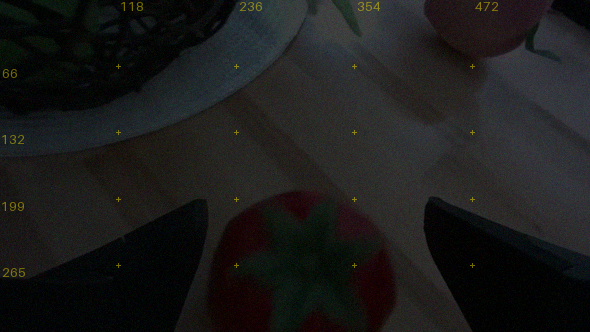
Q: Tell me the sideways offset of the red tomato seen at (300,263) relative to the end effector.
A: For the red tomato seen at (300,263): 0.3 in to the left.
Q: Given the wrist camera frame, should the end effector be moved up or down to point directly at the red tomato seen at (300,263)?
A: That's a move down.
